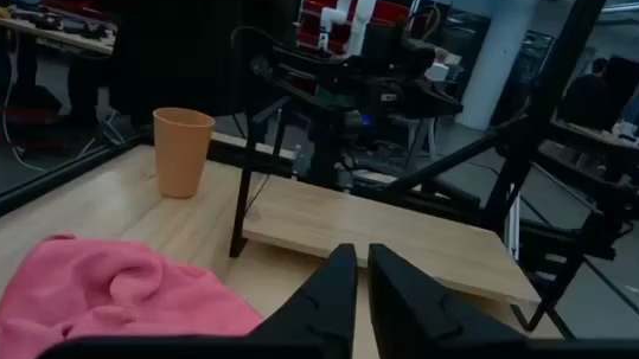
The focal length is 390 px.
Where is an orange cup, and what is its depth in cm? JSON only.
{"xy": [183, 126], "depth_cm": 53.5}
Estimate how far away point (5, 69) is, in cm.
218.6
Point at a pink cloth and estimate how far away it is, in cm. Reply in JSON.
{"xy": [90, 286], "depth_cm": 35.7}
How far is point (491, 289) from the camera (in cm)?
49.1
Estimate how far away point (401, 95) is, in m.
0.581
